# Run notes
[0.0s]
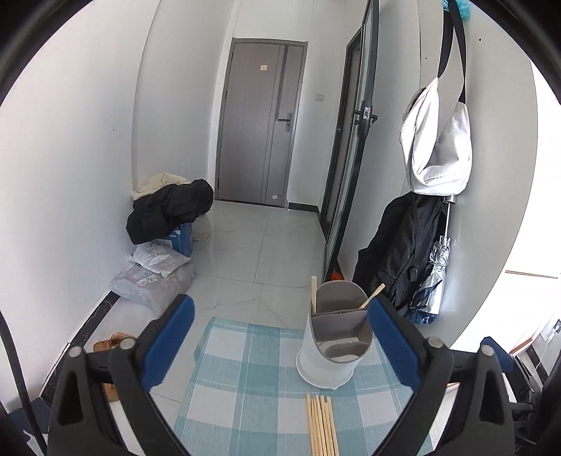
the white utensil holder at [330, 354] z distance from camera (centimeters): 29.1
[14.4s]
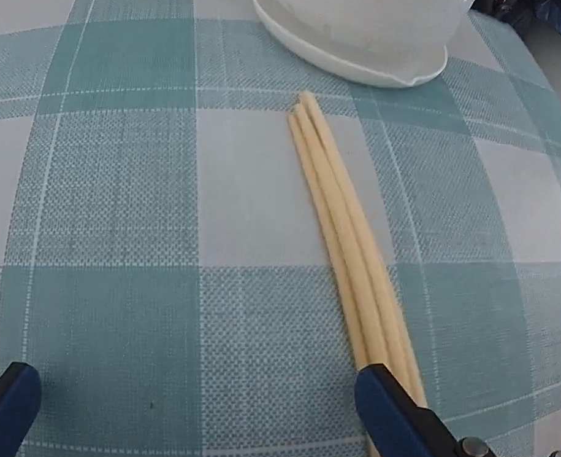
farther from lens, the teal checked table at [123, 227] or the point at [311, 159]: point at [311, 159]
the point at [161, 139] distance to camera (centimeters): 14.3
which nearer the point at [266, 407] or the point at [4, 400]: point at [4, 400]
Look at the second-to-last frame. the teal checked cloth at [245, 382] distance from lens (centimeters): 32.1
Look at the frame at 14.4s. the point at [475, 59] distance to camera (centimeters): 22.7
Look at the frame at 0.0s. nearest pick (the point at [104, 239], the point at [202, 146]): point at [104, 239]
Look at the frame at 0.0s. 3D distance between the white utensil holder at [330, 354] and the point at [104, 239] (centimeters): 106.5
